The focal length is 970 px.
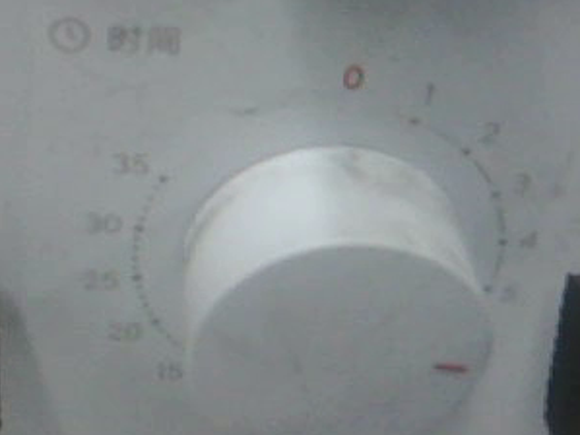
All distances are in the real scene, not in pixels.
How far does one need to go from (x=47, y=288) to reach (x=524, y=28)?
7.0cm

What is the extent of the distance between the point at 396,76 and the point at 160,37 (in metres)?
0.028

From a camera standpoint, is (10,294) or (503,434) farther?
(503,434)

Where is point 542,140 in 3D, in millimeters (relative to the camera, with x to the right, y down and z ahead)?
(31, -10, 121)

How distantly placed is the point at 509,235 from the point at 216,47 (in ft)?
0.160

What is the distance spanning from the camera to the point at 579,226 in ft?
0.430

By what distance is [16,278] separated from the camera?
0.129 m

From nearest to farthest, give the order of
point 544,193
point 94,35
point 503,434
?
point 94,35
point 544,193
point 503,434

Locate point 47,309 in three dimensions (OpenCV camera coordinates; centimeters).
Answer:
(-3.3, 1.2, 13.3)

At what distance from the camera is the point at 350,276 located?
111 millimetres

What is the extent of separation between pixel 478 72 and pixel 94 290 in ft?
0.190

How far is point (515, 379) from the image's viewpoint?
15.0cm

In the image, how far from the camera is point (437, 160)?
4.77 inches

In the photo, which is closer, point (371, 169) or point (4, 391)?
point (371, 169)

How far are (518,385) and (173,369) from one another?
0.171ft

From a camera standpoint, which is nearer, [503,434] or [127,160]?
[127,160]

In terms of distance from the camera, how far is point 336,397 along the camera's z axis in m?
0.123

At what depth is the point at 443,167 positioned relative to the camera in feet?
0.400

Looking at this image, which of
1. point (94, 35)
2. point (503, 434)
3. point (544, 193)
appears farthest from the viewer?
point (503, 434)

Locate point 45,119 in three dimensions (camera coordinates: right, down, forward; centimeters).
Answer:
(-2.9, -1.1, 11.3)

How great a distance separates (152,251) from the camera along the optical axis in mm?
127

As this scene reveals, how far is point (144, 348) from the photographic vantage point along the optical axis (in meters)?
0.139

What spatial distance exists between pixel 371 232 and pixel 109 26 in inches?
1.47
